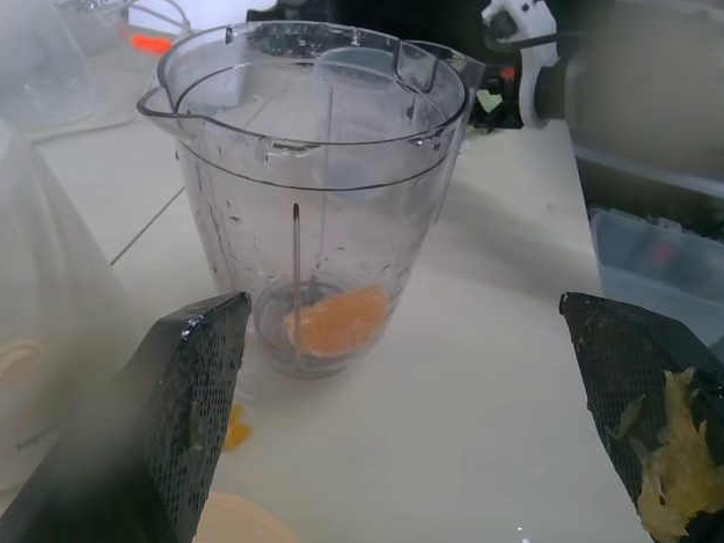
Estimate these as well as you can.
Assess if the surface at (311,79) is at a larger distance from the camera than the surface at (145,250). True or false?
false

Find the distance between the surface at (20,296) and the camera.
Looks like 18.6 centimeters.

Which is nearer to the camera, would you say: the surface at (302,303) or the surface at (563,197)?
The surface at (302,303) sits closer.

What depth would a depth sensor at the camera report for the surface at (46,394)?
Maybe 21.3 centimeters.

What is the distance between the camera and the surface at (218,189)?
Estimated at 17.4 centimeters.

